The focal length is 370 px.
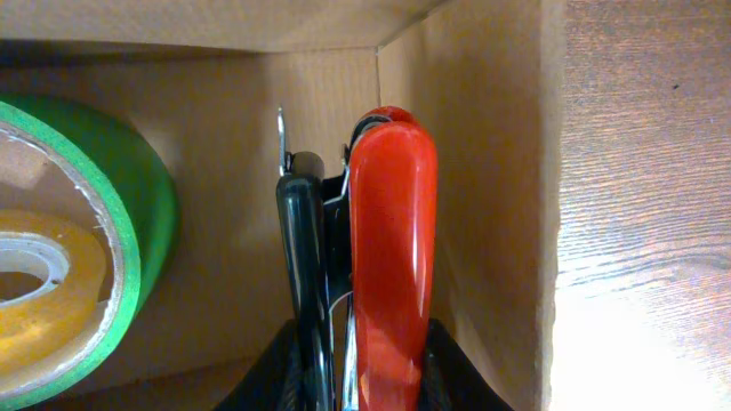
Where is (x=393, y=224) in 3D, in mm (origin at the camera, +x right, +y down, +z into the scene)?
(5, 3, 65)

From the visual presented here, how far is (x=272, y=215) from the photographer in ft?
0.518

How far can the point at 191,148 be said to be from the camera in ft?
0.474

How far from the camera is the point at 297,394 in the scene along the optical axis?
78 mm

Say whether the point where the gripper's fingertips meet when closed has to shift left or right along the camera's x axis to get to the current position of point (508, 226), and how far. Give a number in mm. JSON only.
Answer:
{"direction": "right", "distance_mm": 33}

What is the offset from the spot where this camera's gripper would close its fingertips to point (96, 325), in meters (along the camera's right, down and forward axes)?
(-0.079, 0.002, 0.013)

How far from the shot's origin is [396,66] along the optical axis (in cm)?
13.8

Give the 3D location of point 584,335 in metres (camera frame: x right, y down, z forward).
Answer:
(0.128, 0.075, 0.216)

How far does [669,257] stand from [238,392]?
0.845ft

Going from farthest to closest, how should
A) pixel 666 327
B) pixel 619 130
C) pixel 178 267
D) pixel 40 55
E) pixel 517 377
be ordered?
pixel 666 327
pixel 619 130
pixel 178 267
pixel 40 55
pixel 517 377

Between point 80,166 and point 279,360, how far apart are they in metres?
0.070

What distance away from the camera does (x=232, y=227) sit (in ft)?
0.507

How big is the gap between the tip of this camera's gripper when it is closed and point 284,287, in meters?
0.079

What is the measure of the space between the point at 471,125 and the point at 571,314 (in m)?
0.169

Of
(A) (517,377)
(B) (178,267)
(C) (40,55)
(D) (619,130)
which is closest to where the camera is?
(A) (517,377)

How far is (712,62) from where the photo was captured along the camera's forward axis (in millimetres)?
195

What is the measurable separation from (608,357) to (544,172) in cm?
21.7

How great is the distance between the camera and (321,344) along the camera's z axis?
7.8 centimetres

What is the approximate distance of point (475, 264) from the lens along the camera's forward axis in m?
0.100

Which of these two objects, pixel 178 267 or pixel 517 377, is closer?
pixel 517 377

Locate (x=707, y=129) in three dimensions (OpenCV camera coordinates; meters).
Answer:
(0.190, -0.043, 0.205)

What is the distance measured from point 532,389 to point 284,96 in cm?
12.9

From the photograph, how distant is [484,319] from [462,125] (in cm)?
5.2

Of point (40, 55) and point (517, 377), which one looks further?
point (40, 55)

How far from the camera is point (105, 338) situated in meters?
0.104

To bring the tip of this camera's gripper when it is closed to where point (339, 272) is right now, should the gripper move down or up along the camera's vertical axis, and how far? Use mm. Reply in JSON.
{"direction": "up", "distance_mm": 20}
